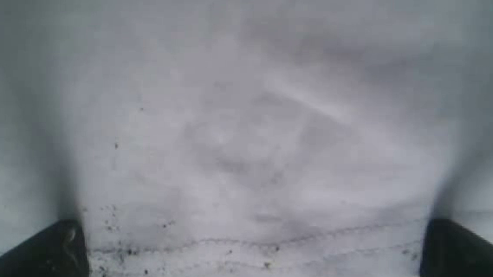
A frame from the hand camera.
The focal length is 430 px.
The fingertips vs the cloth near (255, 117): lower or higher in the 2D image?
The fingertips are lower in the 2D image.

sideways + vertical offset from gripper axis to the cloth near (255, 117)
You'd move 1 mm left and 38 mm up.

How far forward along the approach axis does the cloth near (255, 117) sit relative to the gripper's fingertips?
6 mm or so.

